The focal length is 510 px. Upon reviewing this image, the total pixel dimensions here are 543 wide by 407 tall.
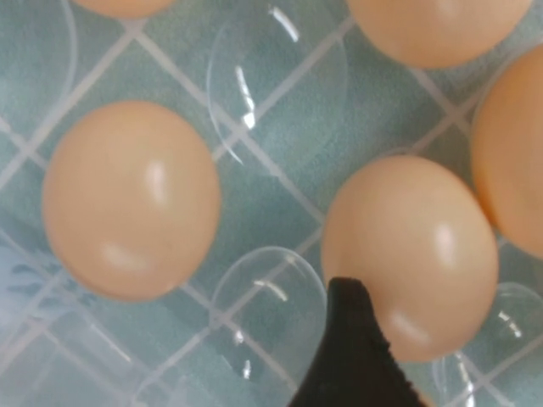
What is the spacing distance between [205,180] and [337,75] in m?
0.05

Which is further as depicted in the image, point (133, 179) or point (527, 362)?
point (527, 362)

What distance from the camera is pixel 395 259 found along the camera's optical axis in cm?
12.2

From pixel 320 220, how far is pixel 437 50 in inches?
2.65

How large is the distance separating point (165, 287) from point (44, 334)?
8.6cm

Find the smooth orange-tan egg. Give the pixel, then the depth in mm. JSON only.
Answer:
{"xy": [411, 255], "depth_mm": 121}

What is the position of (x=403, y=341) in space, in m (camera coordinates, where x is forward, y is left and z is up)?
(0.127, -0.032, -0.032)

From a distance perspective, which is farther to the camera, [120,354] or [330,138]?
[120,354]

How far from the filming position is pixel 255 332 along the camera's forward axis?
17.9 cm

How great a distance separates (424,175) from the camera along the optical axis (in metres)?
0.12

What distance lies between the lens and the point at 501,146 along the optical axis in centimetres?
12.2

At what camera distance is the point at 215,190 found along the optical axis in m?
0.13

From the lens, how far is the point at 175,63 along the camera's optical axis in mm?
148

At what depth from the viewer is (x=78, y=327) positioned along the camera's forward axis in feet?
0.61

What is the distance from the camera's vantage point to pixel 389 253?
12.2 cm

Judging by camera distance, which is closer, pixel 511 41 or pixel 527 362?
pixel 511 41

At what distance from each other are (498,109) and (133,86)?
9.8 centimetres

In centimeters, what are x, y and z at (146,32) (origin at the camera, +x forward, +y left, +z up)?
(14.5, 3.5, 4.9)
